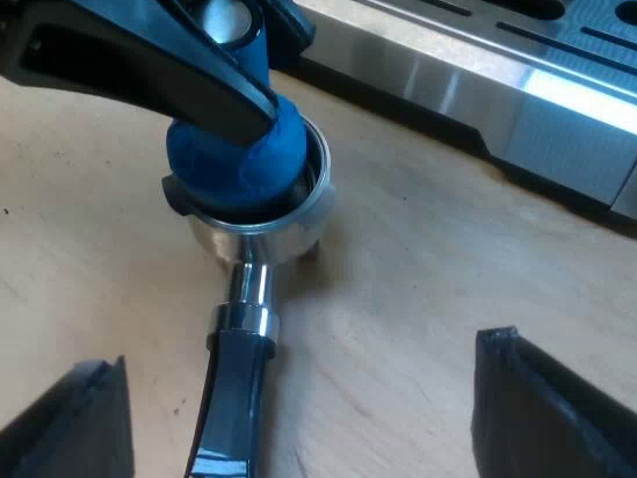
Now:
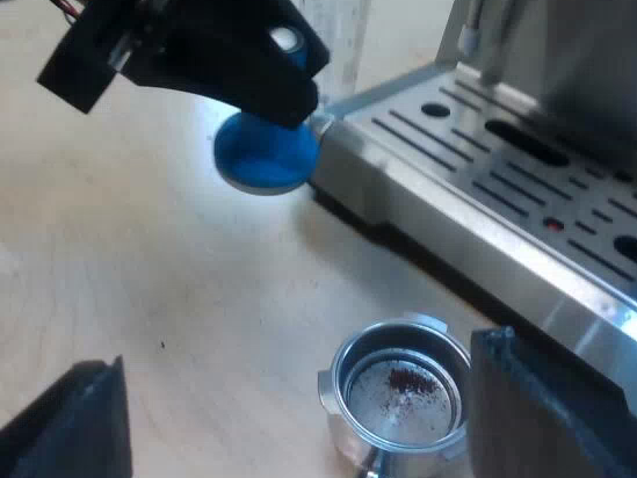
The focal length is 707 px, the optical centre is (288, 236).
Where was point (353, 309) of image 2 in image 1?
hidden
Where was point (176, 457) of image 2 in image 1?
[49, 315]
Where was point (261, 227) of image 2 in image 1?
hidden
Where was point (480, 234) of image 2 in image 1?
[312, 7]
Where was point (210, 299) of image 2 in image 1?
[49, 152]
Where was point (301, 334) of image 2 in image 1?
[155, 163]
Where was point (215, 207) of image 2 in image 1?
hidden
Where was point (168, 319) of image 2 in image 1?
[7, 184]
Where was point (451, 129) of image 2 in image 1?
out of view
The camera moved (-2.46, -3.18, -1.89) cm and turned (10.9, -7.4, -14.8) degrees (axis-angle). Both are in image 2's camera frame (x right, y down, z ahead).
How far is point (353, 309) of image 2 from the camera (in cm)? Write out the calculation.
In image 1: hidden, so can't triangulate
Depth by eye ≈ 39.5 cm
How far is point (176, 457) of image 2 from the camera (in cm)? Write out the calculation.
In image 1: (49, 315)
Lens distortion: small
With the camera's turn undone = (49, 315) rotated by (-10.9, 7.4, 14.8) degrees = (111, 396)
Parallax in x = 111 - 176 = -65 px
Pixels from centre = 111 - 288 = -177 px
Depth = (focal length · move right - pixels from centre · move ahead) / parallax = (707 · (-2.46) - (-177) · (-1.89)) / (-65) = (-1739.22 - 334.53) / (-65) = -2073.75 / (-65) = 31.9 cm
